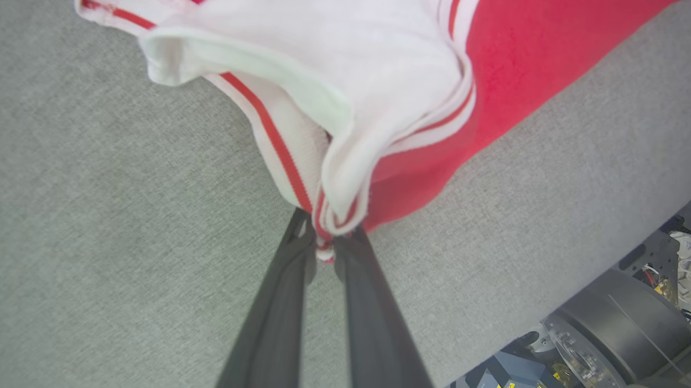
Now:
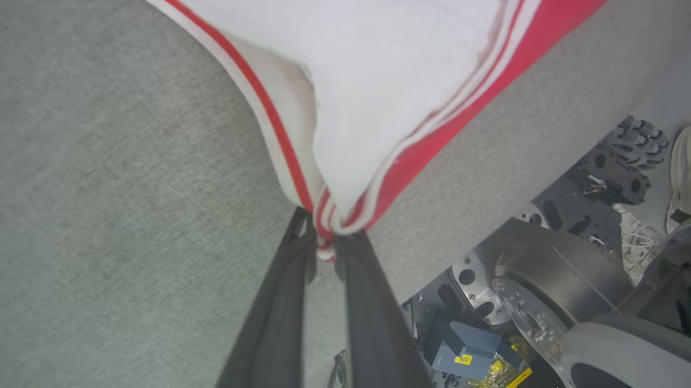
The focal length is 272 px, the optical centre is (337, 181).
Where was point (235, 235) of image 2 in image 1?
[309, 344]
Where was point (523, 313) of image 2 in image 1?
[571, 350]
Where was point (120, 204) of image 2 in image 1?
[205, 327]
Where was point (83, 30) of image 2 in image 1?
[156, 180]
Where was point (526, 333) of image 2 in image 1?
[571, 364]
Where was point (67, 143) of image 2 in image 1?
[154, 281]
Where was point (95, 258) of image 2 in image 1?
[186, 370]
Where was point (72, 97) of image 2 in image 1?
[154, 241]
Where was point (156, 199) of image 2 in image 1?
[237, 321]
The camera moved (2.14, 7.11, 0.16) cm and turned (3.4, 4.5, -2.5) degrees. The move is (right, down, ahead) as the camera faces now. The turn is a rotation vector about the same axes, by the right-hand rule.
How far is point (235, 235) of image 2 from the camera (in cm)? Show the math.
Match in image 1: (309, 344)
Lens distortion: small
Corrected for the turn = (309, 344) rotated by (-3.4, -4.5, 2.5) degrees = (278, 367)
Shift in y = 367 - 235 = 132 px
Pixels from centre = 367 - 181 = 186 px
Depth = (focal length * move down - pixels from centre * move ahead) / shift = (272 * 7.11 - 186 * 0.16) / 132 = (1933.92 - 29.76) / 132 = 1904.16 / 132 = 14.4 cm
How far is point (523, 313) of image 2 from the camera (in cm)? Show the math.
Match in image 1: (571, 350)
Lens distortion: too large to triangulate
Estimated depth: about 31.6 cm
